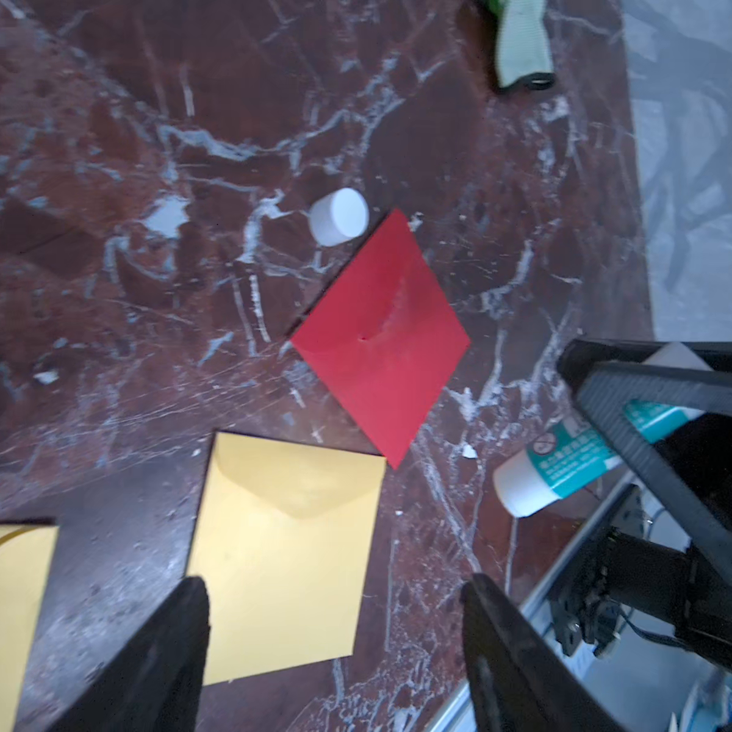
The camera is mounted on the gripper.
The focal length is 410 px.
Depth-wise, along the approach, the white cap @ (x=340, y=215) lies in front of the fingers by 0.156 m.
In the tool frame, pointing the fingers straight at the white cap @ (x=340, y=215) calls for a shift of 0.002 m right and 0.057 m up.
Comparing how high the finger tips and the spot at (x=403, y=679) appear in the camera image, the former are higher.
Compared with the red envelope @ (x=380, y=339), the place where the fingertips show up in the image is lower.
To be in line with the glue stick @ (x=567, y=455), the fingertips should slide 0.088 m right.
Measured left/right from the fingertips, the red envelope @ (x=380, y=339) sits 0.028 m right.
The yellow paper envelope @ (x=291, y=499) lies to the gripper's left.
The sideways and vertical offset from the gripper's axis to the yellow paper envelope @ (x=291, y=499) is 0.023 m left and 0.069 m down.
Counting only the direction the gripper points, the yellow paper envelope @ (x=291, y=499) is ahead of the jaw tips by 0.100 m.
